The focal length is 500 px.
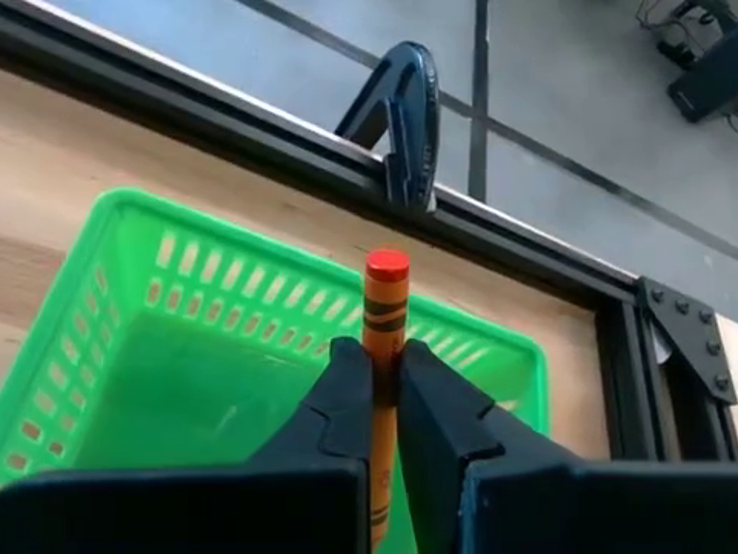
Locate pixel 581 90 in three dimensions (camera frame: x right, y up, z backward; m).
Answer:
(0.981, 0.865, -2.343)

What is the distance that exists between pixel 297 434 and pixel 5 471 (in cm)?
8.4

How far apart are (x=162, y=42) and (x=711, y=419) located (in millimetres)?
1485

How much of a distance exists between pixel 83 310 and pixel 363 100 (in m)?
0.210

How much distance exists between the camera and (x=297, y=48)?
5.165ft

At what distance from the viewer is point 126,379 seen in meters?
0.162

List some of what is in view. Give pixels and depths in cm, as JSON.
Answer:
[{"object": "orange crayon", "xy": [383, 333], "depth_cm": 9.7}, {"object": "green bin", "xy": [176, 377], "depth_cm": 17.0}]

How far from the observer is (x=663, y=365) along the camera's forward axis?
0.282 meters

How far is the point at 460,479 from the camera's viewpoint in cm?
6.1

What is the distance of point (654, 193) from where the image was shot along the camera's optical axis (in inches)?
88.35

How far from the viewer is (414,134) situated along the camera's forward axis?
9.15 inches

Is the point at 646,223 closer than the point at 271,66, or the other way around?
the point at 271,66

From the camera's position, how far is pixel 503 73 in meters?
2.081

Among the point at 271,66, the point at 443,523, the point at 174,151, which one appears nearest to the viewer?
the point at 443,523

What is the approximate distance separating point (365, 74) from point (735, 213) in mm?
2040

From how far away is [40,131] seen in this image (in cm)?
18.6

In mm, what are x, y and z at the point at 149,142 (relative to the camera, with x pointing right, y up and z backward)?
(-93, 57, -206)

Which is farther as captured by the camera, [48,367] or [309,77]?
[309,77]
